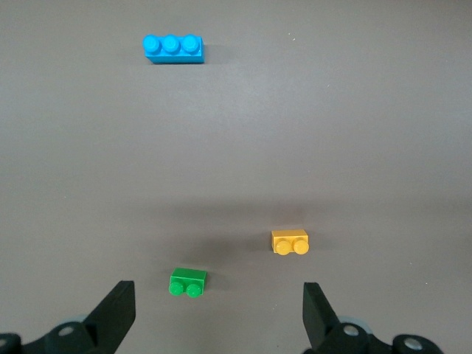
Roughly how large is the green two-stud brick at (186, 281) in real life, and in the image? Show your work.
True size ≈ 6.2 cm
Edge pixels: (170, 280), (204, 284)
Size in pixels = √((204 − 170)² + (284 − 280)²) = 34 px
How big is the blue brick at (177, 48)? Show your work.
True size ≈ 9.7 cm
Edge pixels: (144, 48), (203, 48)
Size in pixels = 203 − 144 = 59 px
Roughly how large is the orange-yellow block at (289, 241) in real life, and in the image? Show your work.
True size ≈ 6.2 cm
Edge pixels: (272, 242), (307, 241)
Size in pixels = √((307 − 272)² + (242 − 241)²) = 35 px
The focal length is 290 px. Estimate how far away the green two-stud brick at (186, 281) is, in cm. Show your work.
Distance from the camera = focal length × true size / size in pixels = 290 × 6.2 / 34 = 52.9 cm
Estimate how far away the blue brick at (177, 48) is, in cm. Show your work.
Distance from the camera = focal length × true size / size in pixels = 290 × 9.7 / 59 = 47.7 cm
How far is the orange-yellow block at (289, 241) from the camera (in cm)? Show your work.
Distance from the camera = focal length × true size / size in pixels = 290 × 6.2 / 35 = 51.4 cm
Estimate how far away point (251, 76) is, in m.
0.510
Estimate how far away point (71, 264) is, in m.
0.563
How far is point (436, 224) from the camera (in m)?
0.544
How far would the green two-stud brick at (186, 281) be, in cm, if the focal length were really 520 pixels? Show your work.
Distance from the camera = focal length × true size / size in pixels = 520 × 6.2 / 34 = 94.8 cm
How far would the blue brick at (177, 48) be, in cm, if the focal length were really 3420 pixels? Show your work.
Distance from the camera = focal length × true size / size in pixels = 3420 × 9.7 / 59 = 562.3 cm
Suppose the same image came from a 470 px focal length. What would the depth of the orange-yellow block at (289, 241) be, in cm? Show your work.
Distance from the camera = focal length × true size / size in pixels = 470 × 6.2 / 35 = 83.3 cm
